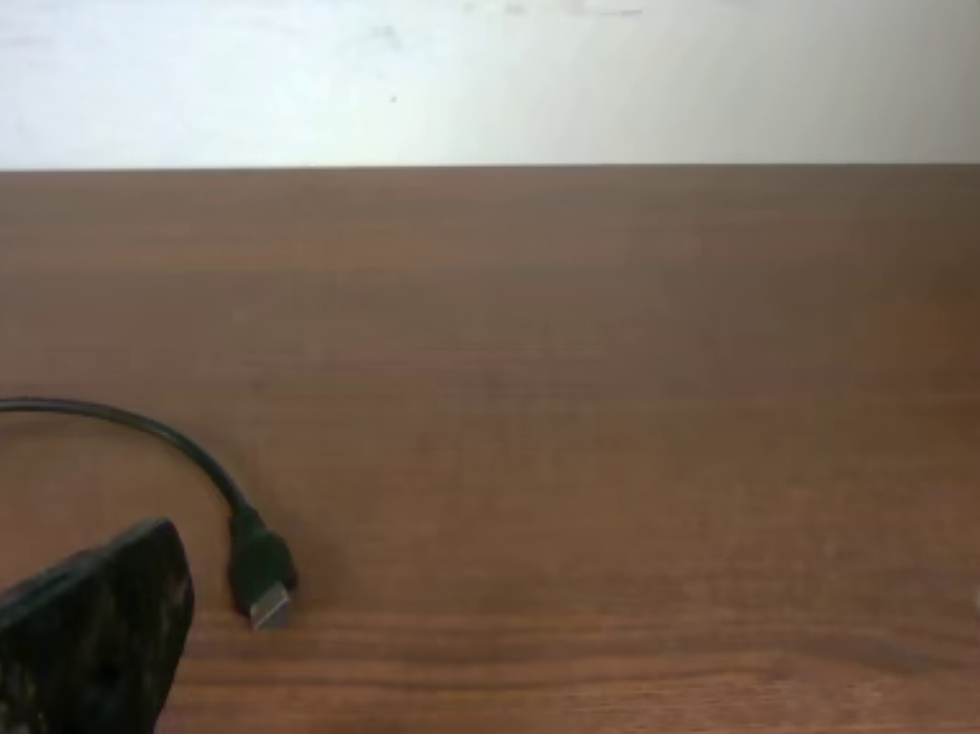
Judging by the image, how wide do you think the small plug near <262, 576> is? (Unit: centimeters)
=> Just about 2.4cm.
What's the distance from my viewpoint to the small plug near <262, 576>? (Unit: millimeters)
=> I'd say 285mm.
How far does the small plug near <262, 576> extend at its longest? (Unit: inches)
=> I'd put the small plug near <262, 576> at 1.6in.
